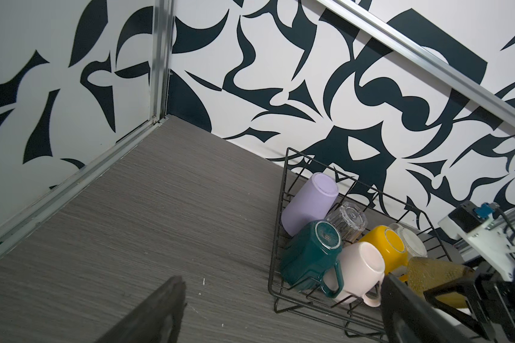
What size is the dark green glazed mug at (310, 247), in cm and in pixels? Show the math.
Actual span ≈ 10.9 cm
Opposite edges: (309, 223), (312, 287)
Span in pixels = sqrt((312 - 309)^2 + (287 - 223)^2) = 64 px
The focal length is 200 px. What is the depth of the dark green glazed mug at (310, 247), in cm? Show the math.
Distance = focal length * actual span / span in pixels = 200 * 10.9 / 64 = 34.1 cm
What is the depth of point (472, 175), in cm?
65.1
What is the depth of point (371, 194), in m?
0.724
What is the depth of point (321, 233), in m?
0.327
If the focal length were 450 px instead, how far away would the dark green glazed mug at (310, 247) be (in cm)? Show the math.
Distance = focal length * actual span / span in pixels = 450 * 10.9 / 64 = 76.6 cm
